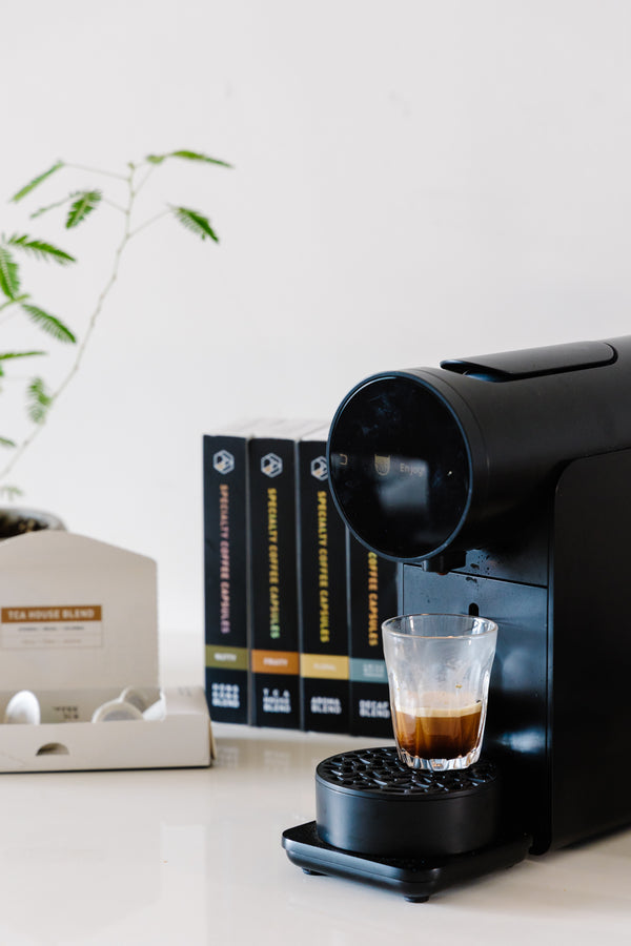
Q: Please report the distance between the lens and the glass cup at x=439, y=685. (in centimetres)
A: Roughly 107.5 cm
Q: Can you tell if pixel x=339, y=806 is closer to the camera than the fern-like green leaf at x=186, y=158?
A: Yes
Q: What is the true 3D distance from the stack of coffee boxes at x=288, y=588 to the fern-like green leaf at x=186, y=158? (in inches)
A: Roughly 13.1 in
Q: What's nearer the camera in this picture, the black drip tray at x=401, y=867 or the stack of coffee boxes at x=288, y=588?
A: The black drip tray
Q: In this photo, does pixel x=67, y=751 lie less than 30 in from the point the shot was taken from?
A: No
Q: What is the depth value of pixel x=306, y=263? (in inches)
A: Roughly 63.5 in
